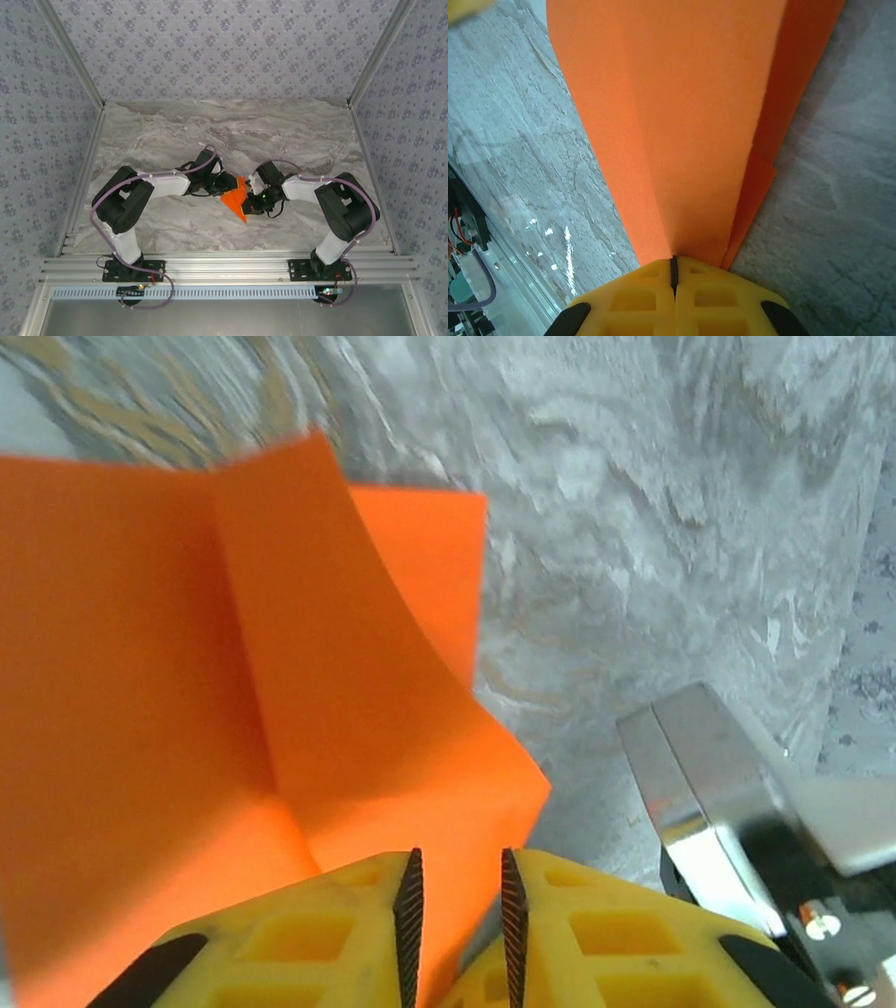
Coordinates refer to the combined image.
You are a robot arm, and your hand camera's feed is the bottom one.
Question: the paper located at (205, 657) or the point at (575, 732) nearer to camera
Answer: paper located at (205, 657)

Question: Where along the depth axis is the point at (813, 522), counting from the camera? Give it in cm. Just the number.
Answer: 34.0

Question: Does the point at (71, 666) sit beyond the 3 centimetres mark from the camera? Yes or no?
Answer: yes

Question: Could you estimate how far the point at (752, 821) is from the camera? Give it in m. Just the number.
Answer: 0.092

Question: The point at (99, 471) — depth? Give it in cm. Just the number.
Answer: 7.5

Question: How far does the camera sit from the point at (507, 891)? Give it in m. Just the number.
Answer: 0.083

